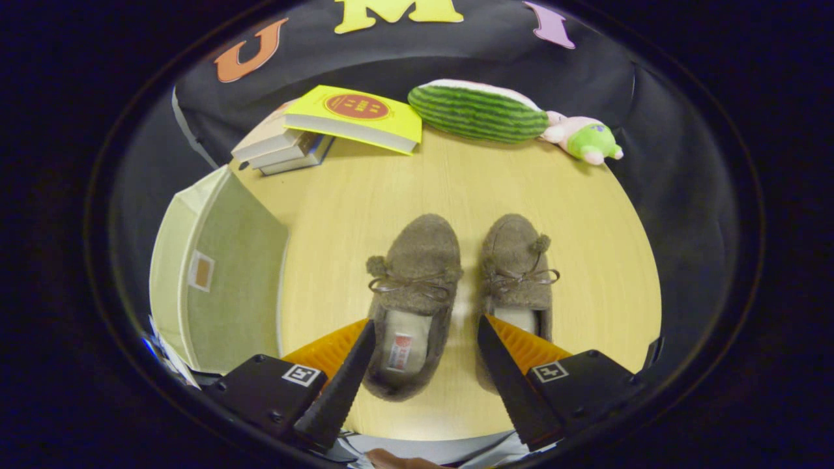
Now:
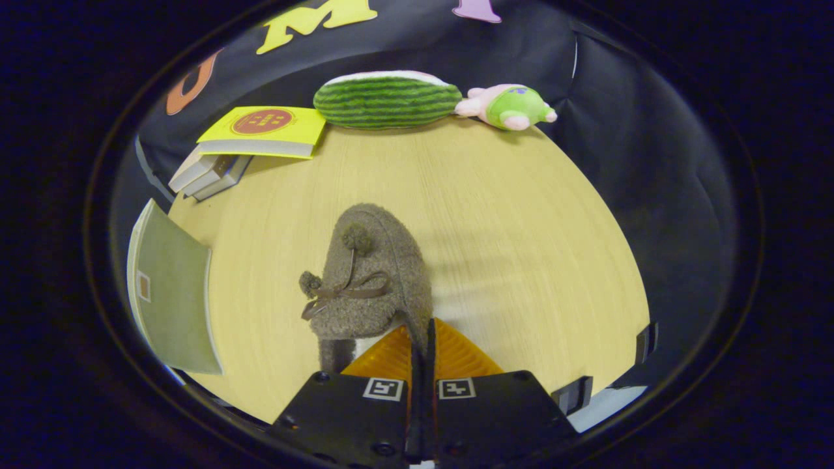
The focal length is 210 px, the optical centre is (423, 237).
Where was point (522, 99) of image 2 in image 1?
[600, 137]
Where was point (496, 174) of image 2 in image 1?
[573, 201]
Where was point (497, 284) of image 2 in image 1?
[571, 289]
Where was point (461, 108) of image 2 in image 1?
[548, 134]
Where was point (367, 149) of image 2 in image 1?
[468, 157]
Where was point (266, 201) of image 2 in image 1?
[366, 190]
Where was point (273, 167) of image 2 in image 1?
[365, 155]
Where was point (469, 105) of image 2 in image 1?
[554, 133]
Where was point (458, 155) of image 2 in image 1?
[545, 178]
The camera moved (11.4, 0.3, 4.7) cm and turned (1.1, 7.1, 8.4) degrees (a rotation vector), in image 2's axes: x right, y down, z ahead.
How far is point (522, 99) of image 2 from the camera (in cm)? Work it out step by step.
Same point in image 1: (600, 137)
Lens distortion: too large to triangulate
Depth ≈ 25.5 cm
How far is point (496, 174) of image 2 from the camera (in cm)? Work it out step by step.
Same point in image 1: (573, 201)
Lens distortion: too large to triangulate
Depth ≈ 30.0 cm
